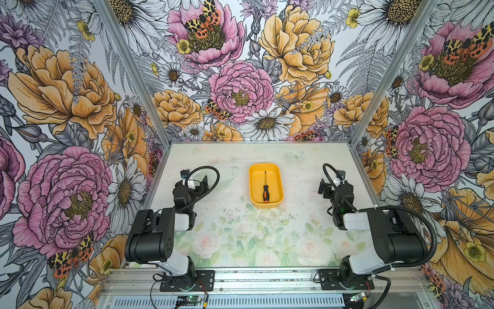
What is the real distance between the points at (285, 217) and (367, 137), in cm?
68.9
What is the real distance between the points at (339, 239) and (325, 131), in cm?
64.8
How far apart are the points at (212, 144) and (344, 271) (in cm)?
93.9
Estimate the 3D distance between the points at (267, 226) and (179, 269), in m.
0.413
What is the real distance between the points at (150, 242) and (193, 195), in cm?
36.6
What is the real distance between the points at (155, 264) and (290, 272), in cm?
52.4
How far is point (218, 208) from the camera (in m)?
0.958
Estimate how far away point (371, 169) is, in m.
1.104
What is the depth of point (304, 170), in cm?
110.5
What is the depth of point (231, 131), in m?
1.224
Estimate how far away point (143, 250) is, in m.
0.451
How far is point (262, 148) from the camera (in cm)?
122.1
